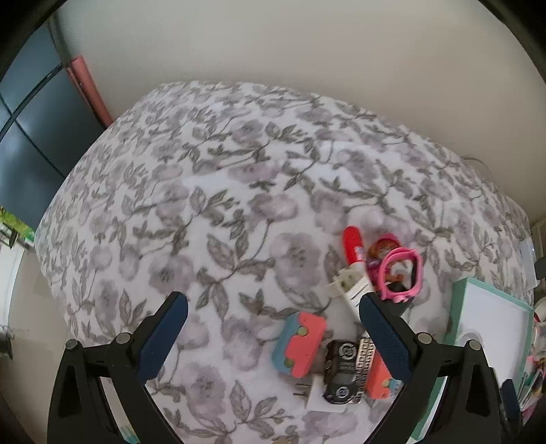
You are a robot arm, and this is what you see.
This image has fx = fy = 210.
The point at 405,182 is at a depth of 28 cm.
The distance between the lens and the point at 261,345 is 21 cm.
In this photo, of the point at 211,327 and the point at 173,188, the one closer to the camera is the point at 211,327.
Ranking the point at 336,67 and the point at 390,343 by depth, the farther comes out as the point at 336,67.
